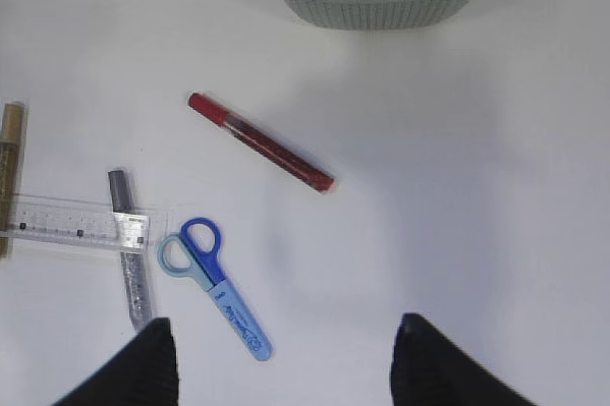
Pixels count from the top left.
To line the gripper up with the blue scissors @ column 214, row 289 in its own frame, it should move 48 millimeters to the left and 133 millimeters down.
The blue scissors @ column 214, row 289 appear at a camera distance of 388 millimeters.
